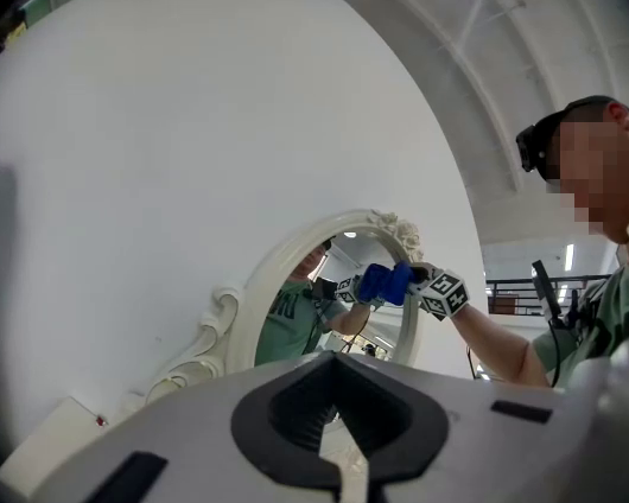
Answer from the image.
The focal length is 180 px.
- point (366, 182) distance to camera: 50.7 centimeters
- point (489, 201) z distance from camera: 328.9 centimeters
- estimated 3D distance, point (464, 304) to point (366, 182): 41.9 centimeters
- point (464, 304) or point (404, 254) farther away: Point (404, 254)
